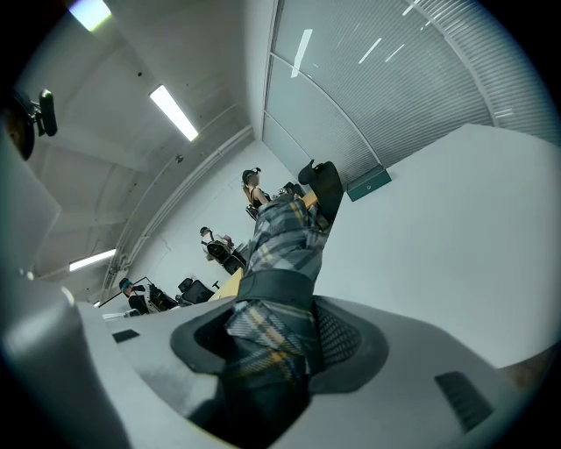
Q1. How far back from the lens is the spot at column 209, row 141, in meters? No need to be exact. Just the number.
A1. 2.61

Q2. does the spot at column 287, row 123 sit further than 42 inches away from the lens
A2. Yep.

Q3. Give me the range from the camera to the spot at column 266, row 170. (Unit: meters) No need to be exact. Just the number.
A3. 3.03

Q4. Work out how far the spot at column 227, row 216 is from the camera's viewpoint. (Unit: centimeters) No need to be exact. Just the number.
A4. 302

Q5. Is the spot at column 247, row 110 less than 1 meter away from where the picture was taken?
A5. Nope.

